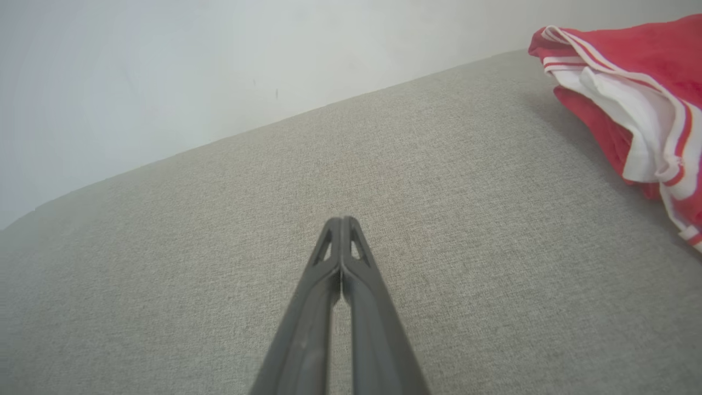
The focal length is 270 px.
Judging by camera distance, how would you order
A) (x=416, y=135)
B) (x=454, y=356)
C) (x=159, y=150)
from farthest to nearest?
(x=159, y=150) → (x=416, y=135) → (x=454, y=356)

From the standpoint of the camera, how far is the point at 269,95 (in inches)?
22.20

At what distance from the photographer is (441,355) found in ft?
0.428

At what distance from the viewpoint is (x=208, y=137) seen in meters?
0.610

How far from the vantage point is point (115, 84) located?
52.7cm

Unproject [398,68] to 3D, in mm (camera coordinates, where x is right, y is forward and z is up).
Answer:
(94, 545, 303)

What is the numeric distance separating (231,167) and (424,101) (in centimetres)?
23.8

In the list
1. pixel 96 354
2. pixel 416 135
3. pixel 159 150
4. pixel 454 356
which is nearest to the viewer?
pixel 454 356

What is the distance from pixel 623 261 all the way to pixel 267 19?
596 mm

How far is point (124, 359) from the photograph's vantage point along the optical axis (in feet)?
0.556

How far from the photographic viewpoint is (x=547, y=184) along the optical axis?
0.588ft

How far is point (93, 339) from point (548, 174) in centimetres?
34.5

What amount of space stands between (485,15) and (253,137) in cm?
48.6

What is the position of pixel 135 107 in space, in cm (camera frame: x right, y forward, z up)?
(-46.4, 55.8, 23.5)

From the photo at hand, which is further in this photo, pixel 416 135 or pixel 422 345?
pixel 416 135

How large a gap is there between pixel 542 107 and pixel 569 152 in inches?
2.94

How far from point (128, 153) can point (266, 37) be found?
43.1 cm

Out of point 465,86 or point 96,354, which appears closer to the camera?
point 96,354

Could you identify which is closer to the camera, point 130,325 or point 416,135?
point 130,325

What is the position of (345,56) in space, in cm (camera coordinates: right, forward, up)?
(-1.4, 52.7, 31.7)

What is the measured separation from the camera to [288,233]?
0.205m

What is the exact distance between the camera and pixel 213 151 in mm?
385

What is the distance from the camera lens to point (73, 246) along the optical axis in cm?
27.9
